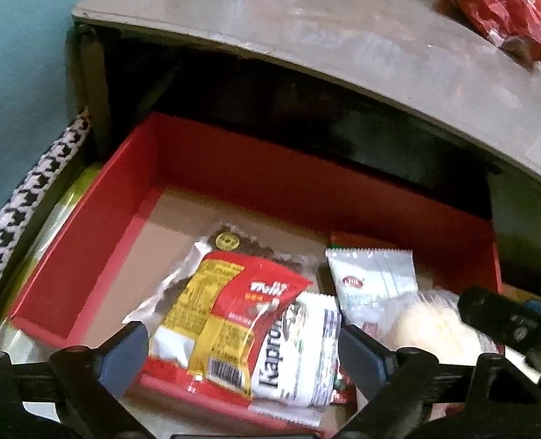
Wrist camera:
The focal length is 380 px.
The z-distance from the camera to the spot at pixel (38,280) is 17.8 cm.
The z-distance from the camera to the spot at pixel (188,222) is 30.1 cm.
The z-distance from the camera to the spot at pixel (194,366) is 20.1 cm.
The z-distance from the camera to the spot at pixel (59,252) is 19.6 cm.
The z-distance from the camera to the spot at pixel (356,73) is 20.8 cm.
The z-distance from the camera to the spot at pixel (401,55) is 24.3 cm.
